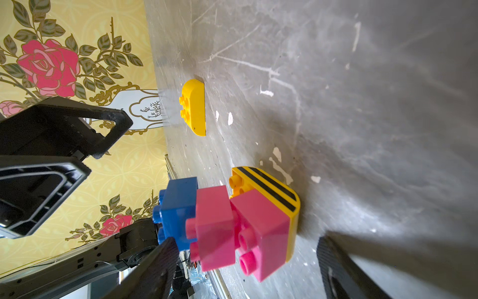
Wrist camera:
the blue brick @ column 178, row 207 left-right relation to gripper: left
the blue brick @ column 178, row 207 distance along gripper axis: 1.0 cm
